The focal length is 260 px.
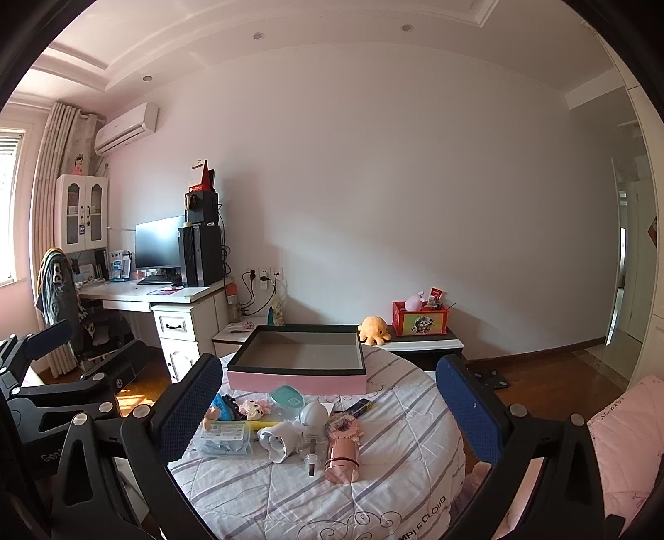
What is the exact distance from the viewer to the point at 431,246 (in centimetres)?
154.0

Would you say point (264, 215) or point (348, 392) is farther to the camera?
point (264, 215)

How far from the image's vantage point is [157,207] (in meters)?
1.64

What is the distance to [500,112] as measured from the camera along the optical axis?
129.5 cm

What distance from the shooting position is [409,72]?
1.31m

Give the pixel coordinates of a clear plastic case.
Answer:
(224, 440)

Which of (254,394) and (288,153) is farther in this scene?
(288,153)

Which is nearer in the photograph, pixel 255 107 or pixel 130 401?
pixel 130 401

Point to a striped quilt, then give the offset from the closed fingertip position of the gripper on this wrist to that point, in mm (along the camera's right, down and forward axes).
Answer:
[373, 465], offset (62, 209, 150)

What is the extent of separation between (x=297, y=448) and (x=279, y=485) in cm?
6.9

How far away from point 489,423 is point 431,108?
6.371 ft

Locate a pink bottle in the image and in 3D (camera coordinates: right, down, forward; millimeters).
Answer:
(342, 457), at (19, 215, 267)

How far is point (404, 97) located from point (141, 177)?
216.3cm

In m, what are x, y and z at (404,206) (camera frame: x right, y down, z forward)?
(0.488, -0.491, 1.513)

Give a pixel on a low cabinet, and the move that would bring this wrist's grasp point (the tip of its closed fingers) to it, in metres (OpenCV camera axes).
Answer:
(423,344), offset (0.532, 0.296, 1.196)

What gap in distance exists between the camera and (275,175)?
60.56 inches

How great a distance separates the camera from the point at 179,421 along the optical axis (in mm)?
71

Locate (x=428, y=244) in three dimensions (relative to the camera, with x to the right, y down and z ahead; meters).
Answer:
(0.648, -0.260, 1.539)

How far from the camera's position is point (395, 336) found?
4.730 ft

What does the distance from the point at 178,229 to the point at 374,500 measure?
1.54 meters

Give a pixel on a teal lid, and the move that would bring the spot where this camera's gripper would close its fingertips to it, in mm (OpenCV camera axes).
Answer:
[286,396], offset (-70, 157, 280)

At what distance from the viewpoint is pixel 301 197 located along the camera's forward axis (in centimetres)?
155.1
